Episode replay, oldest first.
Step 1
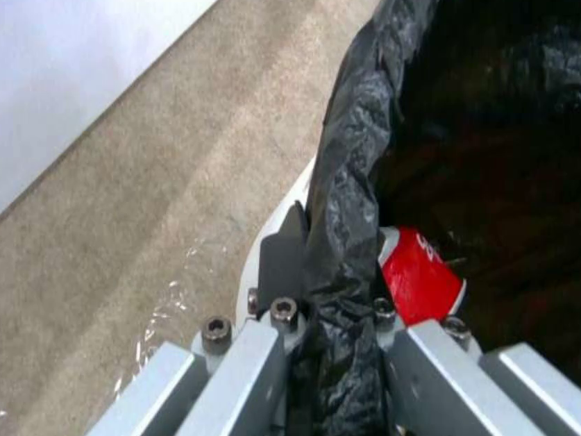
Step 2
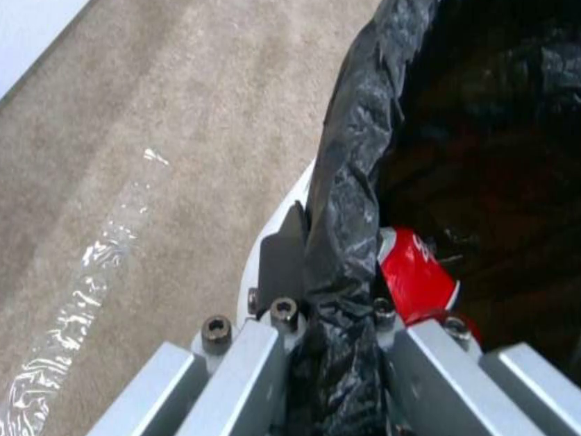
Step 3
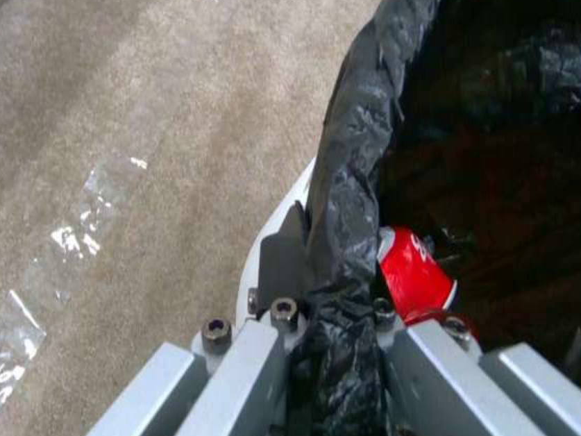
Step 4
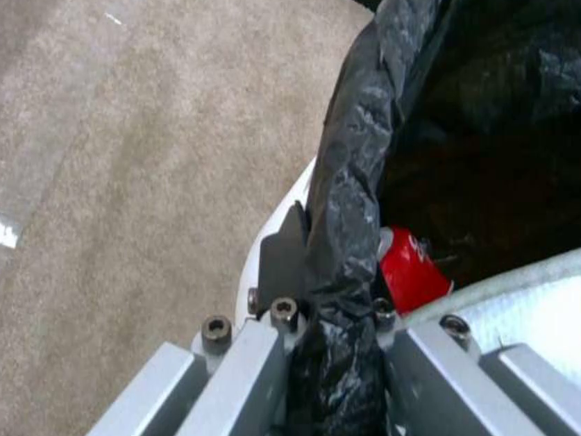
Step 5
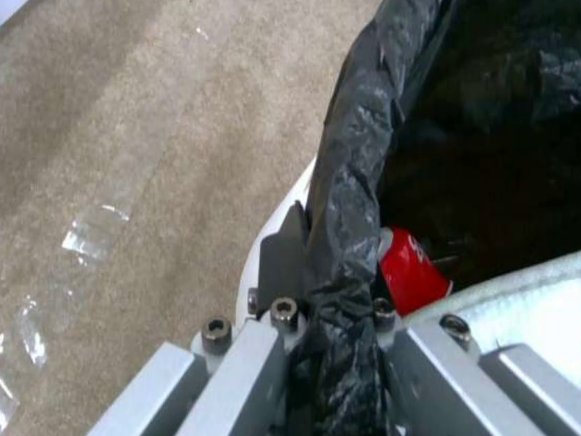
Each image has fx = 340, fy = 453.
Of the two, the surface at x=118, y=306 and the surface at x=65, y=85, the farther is the surface at x=65, y=85.
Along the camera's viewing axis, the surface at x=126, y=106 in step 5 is 47 cm out.
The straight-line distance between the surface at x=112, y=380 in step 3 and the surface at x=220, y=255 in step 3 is 16 cm.
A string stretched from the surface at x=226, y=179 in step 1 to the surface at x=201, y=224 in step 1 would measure 7 cm.
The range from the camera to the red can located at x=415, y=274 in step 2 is 24 cm.
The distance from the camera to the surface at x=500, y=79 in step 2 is 19 cm.
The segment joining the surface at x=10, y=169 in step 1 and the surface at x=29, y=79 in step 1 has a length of 8 cm.
